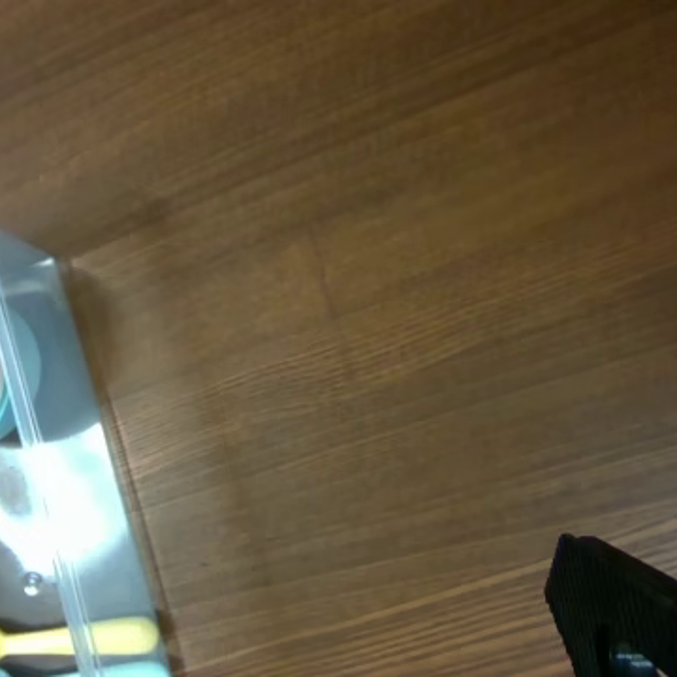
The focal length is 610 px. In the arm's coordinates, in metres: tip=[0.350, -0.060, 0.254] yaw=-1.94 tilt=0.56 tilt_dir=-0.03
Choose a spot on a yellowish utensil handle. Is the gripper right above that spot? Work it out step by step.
Yellowish utensil handle: at (123, 636)
Going straight down, the gripper lands at: (373, 440)
Gap right in the picture ≈ -0.137 m
Gap up in the picture ≈ -0.108 m
Picture right, in the arm's axes = (cos(yaw), sin(yaw)) = (cos(-1.94), sin(-1.94)) = (-0.361, -0.933)
Picture up, in the arm's axes = (-sin(yaw), cos(yaw)) = (0.933, -0.361)
Move = gap right * picture right + gap up * picture up = -0.137 * (-0.361, -0.933) + (-0.108) * (0.933, -0.361) = (-0.051, 0.167) m
New position = tip + move = (0.350, -0.060) + (-0.051, 0.167) = (0.299, 0.107) m
Distance to move = sqrt((-0.051)^2 + 0.167^2) = 0.175 m
Lined up (within 0.02 m)? 0.175 >= 0.02, so no
